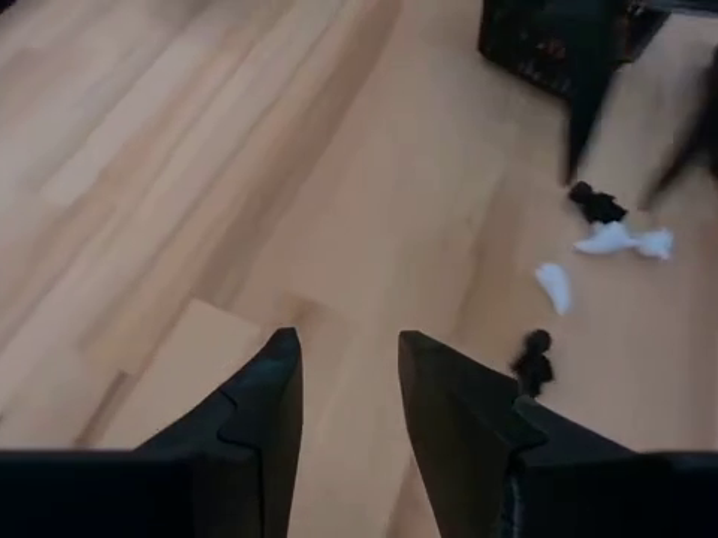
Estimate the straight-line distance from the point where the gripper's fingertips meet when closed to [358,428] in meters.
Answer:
0.138

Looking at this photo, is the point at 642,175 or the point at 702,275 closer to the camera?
the point at 702,275

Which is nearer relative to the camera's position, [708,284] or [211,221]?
[211,221]

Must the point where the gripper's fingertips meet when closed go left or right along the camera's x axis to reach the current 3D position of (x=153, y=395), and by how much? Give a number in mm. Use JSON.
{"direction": "left", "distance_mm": 102}

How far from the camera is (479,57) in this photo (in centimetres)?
38.3

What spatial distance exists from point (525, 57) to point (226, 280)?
0.863 ft

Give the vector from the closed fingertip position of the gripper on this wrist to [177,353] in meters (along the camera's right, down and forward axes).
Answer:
(-0.094, 0.023, 0.131)

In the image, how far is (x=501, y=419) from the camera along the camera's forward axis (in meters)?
0.069

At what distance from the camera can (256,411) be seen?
6.7 centimetres

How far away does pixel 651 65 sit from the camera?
0.403 metres

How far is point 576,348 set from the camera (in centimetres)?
27.1

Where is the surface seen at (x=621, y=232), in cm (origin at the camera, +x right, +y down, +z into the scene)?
(15.7, -2.2, 30.5)

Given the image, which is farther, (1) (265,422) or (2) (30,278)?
(2) (30,278)

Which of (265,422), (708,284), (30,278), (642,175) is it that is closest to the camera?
(265,422)

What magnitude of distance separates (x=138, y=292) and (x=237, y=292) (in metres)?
0.054

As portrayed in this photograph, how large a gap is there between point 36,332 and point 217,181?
132 mm

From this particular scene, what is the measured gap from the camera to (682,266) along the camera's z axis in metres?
0.308

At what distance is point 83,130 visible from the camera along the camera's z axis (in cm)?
30.2

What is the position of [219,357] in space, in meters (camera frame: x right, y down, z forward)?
(-0.072, 0.046, 0.243)

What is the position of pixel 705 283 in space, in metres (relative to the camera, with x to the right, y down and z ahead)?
(0.204, 0.009, 0.304)

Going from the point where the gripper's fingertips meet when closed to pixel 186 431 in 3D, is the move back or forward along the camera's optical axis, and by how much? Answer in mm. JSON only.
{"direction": "back", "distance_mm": 48}

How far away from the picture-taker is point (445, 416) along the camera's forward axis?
82 mm

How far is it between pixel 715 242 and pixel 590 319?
0.362 feet

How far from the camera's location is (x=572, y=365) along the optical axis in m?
0.266

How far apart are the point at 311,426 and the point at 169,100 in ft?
0.782

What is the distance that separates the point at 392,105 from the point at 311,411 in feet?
0.726

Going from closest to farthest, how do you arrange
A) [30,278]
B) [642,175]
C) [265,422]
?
[265,422] < [30,278] < [642,175]
